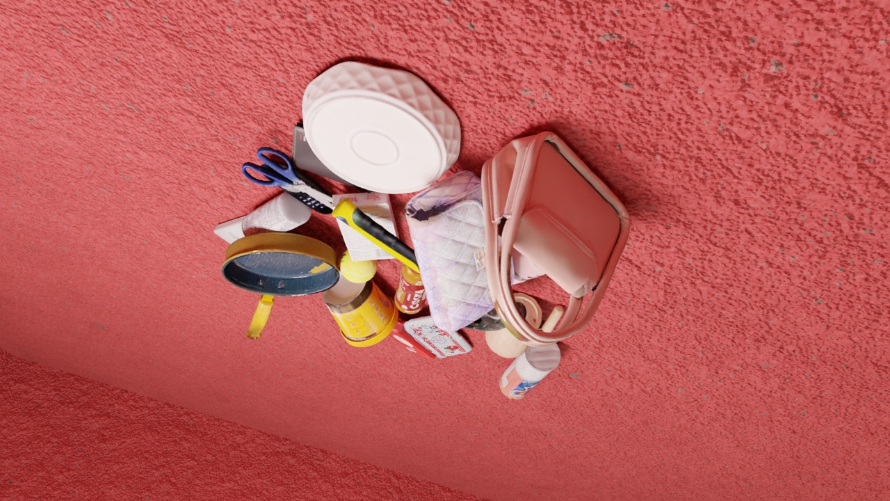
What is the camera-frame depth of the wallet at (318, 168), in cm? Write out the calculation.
Edge pixels: (297, 123), (365, 191)
Real size across the view ≈ 13.6 cm
Size in pixels = √((365 − 297)² + (191 − 123)²) = 96 px
Focal length ≈ 640 px
Depth = focal length × real size ÷ size in pixels = 640 × 13.6 ÷ 96 = 90.7 cm
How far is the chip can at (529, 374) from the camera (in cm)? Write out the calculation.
Edge pixels: (502, 392), (557, 344)
Real size across the view ≈ 14.9 cm
Size in pixels = √((557 − 502)² + (392 − 344)²) = 73 px
Depth = focal length × real size ÷ size in pixels = 640 × 14.9 ÷ 73 = 130.6 cm
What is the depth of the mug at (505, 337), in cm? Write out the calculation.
Edge pixels: (534, 299), (495, 353)
Real size across the view ≈ 11.9 cm
Size in pixels = √((534 − 495)² + (353 − 299)²) = 67 px
Depth = focal length × real size ÷ size in pixels = 640 × 11.9 ÷ 67 = 113.7 cm
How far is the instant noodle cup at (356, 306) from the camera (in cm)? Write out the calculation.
Edge pixels: (339, 278), (388, 335)
Real size across the view ≈ 14.2 cm
Size in pixels = √((388 − 339)² + (335 − 278)²) = 75 px
Depth = focal length × real size ÷ size in pixels = 640 × 14.2 ÷ 75 = 121.2 cm
